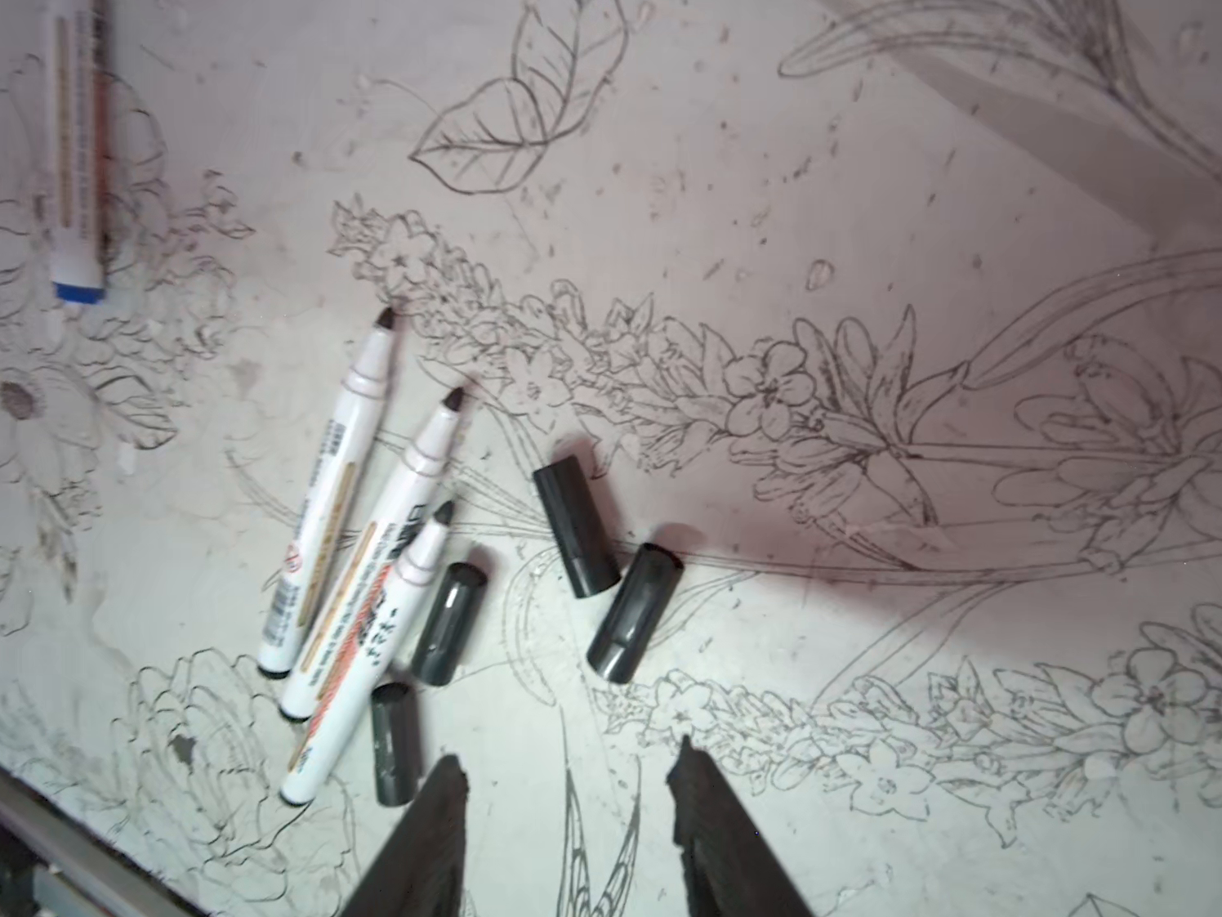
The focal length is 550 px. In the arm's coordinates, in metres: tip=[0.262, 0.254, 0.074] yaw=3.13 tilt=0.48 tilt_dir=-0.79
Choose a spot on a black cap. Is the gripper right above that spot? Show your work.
Black cap: pixel (586, 551)
Where the gripper would land: (632, 654)
Offset right in the picture ≈ -0.013 m
Offset up in the picture ≈ 0.025 m
Picture right, in the arm's axes = (cos(yaw), sin(yaw)) = (cos(3.13), sin(3.13)) = (-1.000, 0.012)
Picture up, in the arm's axes = (-sin(yaw), cos(yaw)) = (-0.012, -1.000)
Move = offset right × picture right + offset up × picture up = -0.013 × (-1.000, 0.012) + 0.025 × (-0.012, -1.000) = (0.013, -0.025) m
Goal = tip + move = (0.262, 0.254) + (0.013, -0.025) = (0.275, 0.229) m
Distance to move = √(0.013² + (-0.025)²) = 0.028 m
Lined up (within 0.02 m)? 0.028 ≥ 0.02, so no
